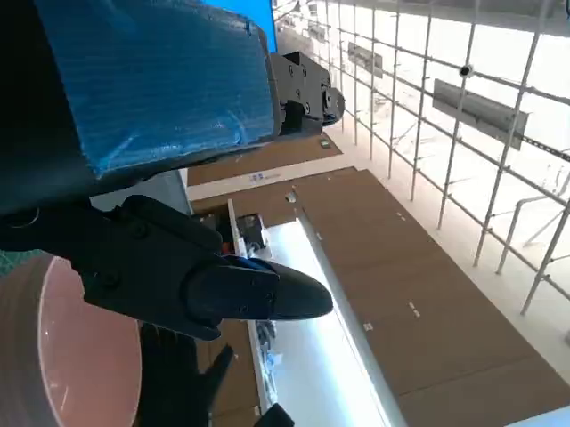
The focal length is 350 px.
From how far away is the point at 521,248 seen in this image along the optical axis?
2.864m

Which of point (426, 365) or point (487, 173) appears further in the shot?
point (487, 173)

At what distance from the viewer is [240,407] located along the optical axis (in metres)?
2.116

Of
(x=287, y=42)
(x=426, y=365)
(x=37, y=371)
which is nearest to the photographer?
(x=37, y=371)

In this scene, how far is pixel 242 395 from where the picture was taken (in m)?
2.174

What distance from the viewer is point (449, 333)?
2.302 meters

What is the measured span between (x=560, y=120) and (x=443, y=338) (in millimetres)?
1751

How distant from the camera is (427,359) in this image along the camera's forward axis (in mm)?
2168

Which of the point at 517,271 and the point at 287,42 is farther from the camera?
the point at 287,42

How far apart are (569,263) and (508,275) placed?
0.405 m

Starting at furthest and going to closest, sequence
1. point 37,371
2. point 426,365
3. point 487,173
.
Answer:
point 487,173, point 426,365, point 37,371

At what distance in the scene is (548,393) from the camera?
196.8 cm

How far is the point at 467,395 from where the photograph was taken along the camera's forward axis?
198.2 centimetres

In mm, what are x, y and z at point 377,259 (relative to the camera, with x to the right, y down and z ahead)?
(768, 359, 2874)

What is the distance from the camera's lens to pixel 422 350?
7.277ft

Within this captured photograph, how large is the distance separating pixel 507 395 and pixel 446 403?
0.355m

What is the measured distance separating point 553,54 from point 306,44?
362.2cm

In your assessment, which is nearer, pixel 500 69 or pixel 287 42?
pixel 500 69

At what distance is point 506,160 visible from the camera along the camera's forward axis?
290.7 centimetres

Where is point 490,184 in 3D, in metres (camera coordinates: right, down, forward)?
(1.849, -0.280, 3.105)

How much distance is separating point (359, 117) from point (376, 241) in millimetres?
2384

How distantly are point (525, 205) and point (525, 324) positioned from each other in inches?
37.47

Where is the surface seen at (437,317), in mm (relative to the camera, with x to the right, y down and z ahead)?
(1063, 701, 2399)
